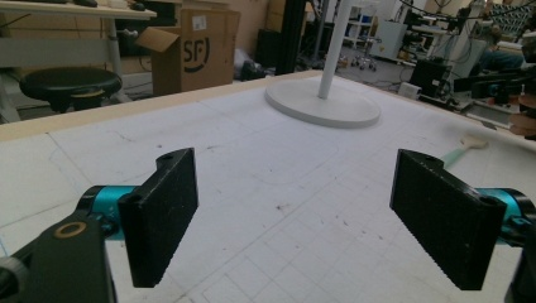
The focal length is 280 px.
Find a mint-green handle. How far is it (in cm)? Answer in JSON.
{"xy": [451, 157], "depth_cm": 39.4}
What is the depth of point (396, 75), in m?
3.717
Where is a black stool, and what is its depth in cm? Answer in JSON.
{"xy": [62, 85], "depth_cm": 94.0}
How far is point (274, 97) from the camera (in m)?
0.468
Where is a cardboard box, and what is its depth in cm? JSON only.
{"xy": [192, 47], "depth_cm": 170.4}
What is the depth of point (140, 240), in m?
0.067
